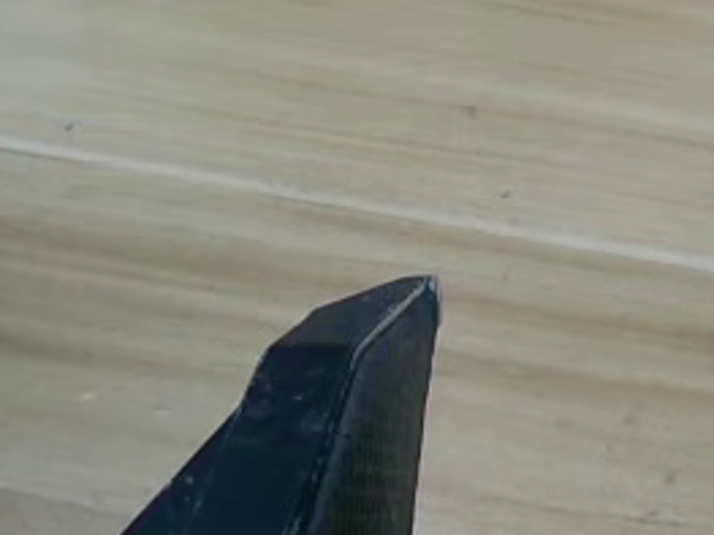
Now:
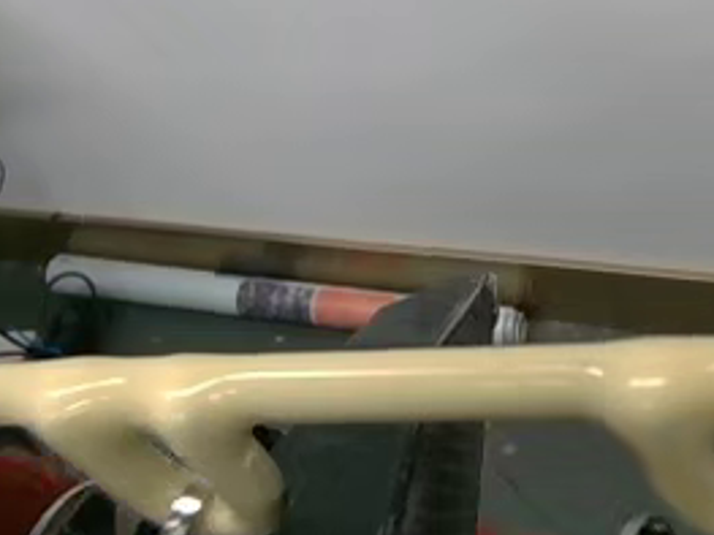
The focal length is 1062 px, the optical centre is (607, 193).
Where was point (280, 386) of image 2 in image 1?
moved
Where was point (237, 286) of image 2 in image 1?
out of view
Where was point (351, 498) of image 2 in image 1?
on the gripper
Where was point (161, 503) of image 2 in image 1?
on the gripper
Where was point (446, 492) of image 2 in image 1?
on the gripper
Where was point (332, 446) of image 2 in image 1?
on the gripper
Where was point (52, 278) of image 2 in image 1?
out of view
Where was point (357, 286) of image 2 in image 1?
out of view
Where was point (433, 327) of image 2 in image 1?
on the gripper
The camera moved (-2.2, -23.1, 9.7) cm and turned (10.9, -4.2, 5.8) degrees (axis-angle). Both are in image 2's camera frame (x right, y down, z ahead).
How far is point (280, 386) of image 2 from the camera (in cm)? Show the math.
In image 1: it moved, so can't triangulate
Depth by eye ≈ 6.2 cm
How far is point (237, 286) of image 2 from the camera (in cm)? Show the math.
In image 1: out of view, so can't triangulate
Depth by eye ≈ 113.9 cm
